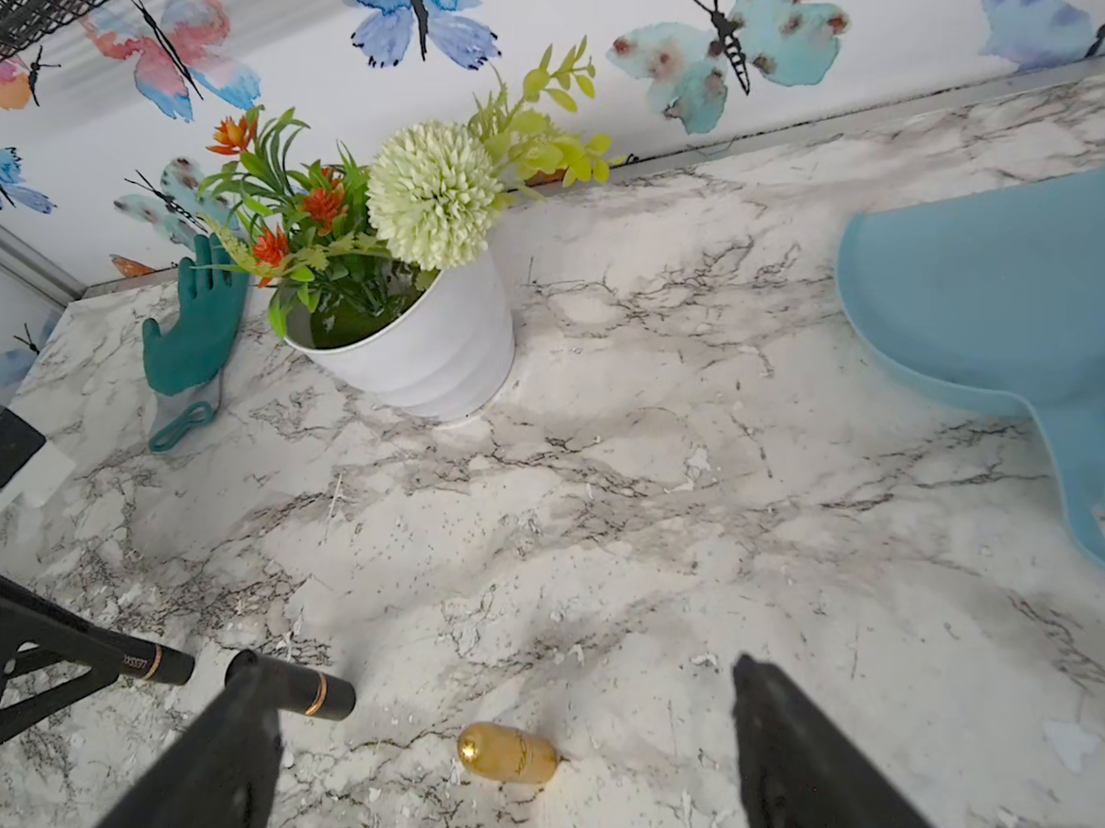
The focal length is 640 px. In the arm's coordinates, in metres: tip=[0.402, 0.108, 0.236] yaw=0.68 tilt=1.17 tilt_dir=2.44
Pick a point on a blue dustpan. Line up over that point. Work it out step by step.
Blue dustpan: at (1038, 292)
Going straight down, the gripper lands at: (721, 815)
Offset right in the picture ≈ 0.184 m
Offset up in the picture ≈ 0.180 m
Picture right, in the arm's axes = (cos(yaw), sin(yaw)) = (cos(0.68), sin(0.68)) = (0.778, 0.629)
Picture up, in the arm's axes = (-sin(yaw), cos(yaw)) = (-0.629, 0.778)
Move = offset right · picture right + offset up · picture up = 0.184 · (0.778, 0.629) + 0.180 · (-0.629, 0.778) = (0.030, 0.256) m
Target = tip + move = (0.402, 0.108) + (0.030, 0.256) = (0.432, 0.364) m
Distance to move = √(0.030² + 0.256²) = 0.258 m
Lined up to begin with (within 0.02 m)? 0.258 ≥ 0.02, so no
